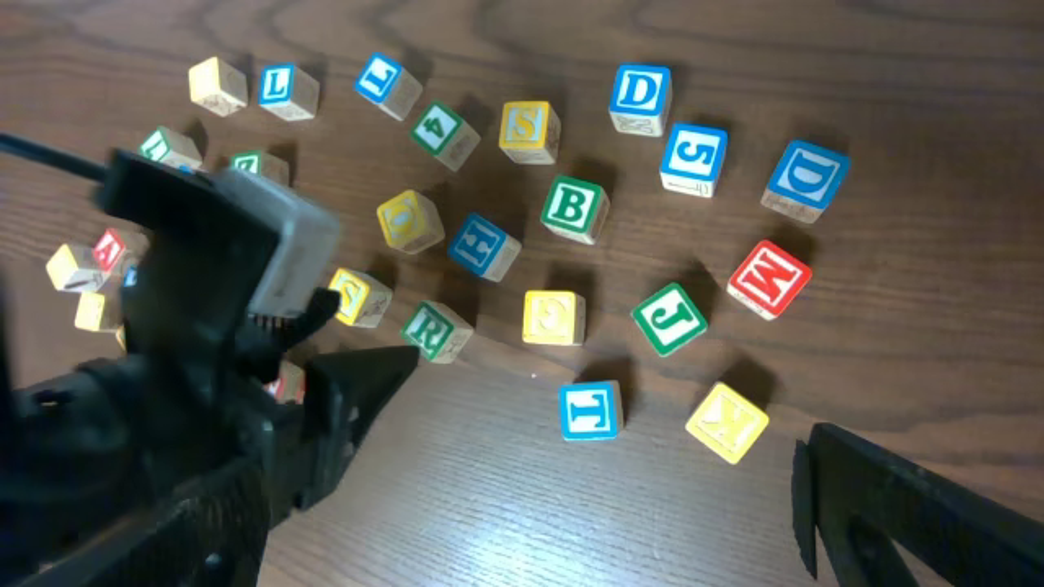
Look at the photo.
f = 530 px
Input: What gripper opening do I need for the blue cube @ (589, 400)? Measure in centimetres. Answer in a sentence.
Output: The blue cube @ (589, 400) is approximately 3.4 centimetres in width.
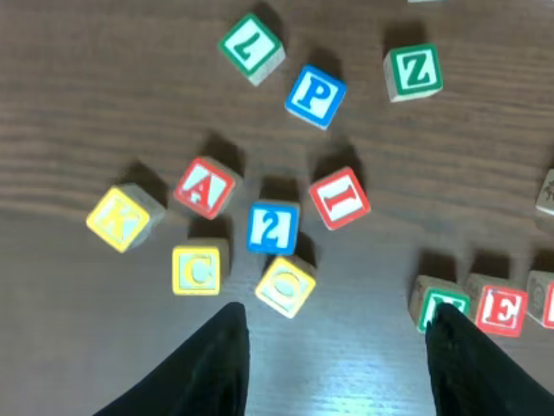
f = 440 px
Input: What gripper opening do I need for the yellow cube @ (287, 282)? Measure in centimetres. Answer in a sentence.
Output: The yellow cube @ (287, 282) is approximately 3.0 centimetres in width.
